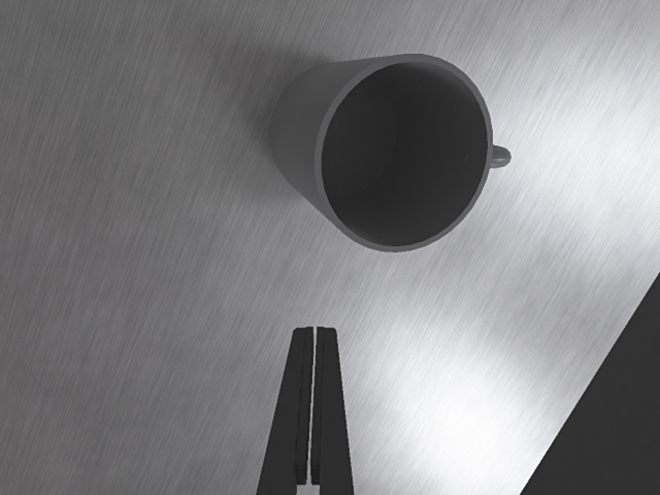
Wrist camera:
1. What depth does the camera see the surface at (3,76) at?
About 0.229 metres.
2. Hey, which is nearer the camera, the surface at (277,263) or the surface at (328,9)?
The surface at (328,9).
3. The mug located at (387,146) — depth?
About 0.301 metres.
4. Could you check which is nearer to the camera, the surface at (403,179) or the surface at (546,305)?
The surface at (403,179).
5. Checking: how far is the surface at (274,107) from my camera right now?
About 0.273 metres.
6. What depth does the camera see the surface at (268,299) at?
About 0.316 metres.
